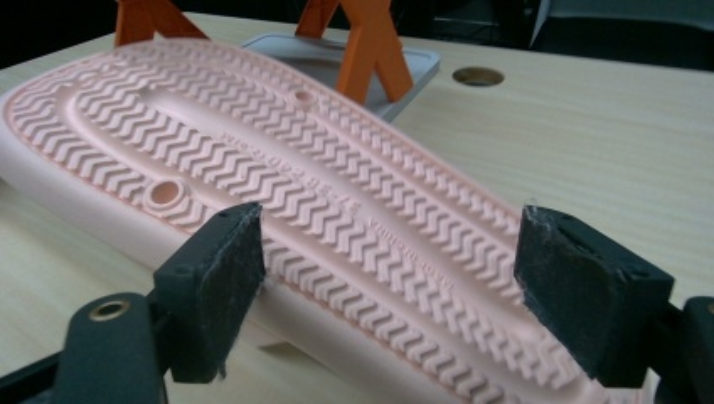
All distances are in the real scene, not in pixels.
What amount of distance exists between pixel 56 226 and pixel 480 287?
0.257 m

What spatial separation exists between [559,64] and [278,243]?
0.377 m

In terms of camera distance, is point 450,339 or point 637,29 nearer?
point 450,339

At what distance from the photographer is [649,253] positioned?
0.616 ft

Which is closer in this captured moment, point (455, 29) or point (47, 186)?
point (47, 186)

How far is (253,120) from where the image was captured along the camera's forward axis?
0.536 feet

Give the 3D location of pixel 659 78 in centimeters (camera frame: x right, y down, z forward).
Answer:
(27.9, -11.4, 33.4)

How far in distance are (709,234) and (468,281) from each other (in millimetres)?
163

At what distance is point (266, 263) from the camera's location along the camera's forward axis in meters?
0.102

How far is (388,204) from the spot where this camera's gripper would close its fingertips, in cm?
3.5

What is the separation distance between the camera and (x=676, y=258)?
18.4 centimetres

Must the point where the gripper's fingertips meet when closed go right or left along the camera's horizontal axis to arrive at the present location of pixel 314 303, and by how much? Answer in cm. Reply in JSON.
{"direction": "left", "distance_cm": 2.0}

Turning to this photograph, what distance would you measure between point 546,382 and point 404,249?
58mm

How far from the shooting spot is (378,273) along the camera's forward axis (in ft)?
0.370

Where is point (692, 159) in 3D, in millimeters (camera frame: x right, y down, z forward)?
(225, -29, 243)

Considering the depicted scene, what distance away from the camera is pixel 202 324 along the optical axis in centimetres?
6.5

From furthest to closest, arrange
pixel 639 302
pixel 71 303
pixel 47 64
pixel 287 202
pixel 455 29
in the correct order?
1. pixel 455 29
2. pixel 47 64
3. pixel 71 303
4. pixel 287 202
5. pixel 639 302

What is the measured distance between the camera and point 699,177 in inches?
9.00

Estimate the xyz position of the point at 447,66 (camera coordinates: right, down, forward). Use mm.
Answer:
(95, -141, 381)

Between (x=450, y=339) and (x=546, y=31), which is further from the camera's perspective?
(x=546, y=31)

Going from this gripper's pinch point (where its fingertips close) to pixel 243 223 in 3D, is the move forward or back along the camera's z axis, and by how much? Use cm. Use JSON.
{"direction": "back", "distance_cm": 2.7}

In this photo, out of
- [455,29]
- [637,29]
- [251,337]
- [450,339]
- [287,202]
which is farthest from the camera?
[455,29]

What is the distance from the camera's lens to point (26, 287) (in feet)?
0.643

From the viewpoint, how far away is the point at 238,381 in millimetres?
151

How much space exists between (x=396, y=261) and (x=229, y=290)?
5.7 centimetres

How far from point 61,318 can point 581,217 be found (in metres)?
0.281

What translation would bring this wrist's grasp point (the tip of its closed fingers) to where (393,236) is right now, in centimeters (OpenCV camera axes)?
(0.5, 0.6, 2.4)
